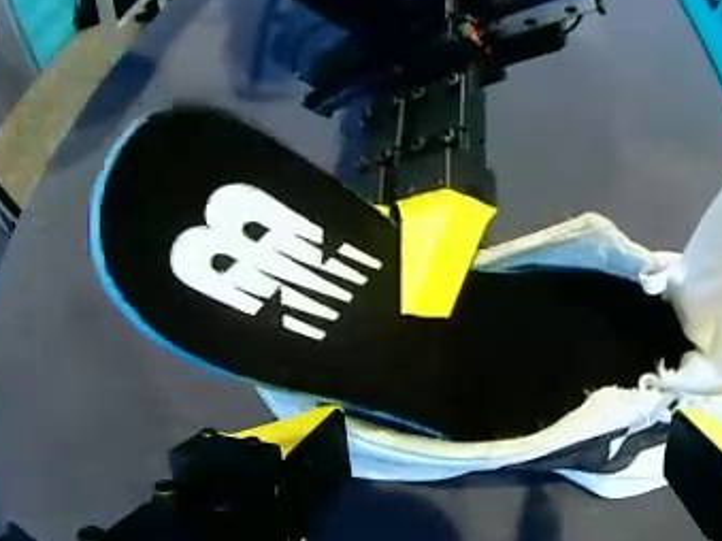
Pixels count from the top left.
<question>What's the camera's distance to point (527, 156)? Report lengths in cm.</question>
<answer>29.3</answer>
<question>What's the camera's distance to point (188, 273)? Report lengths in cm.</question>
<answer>9.2</answer>
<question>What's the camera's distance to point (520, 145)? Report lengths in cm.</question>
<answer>29.8</answer>
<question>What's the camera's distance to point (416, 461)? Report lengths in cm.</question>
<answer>14.4</answer>
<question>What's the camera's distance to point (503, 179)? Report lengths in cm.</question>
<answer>28.4</answer>
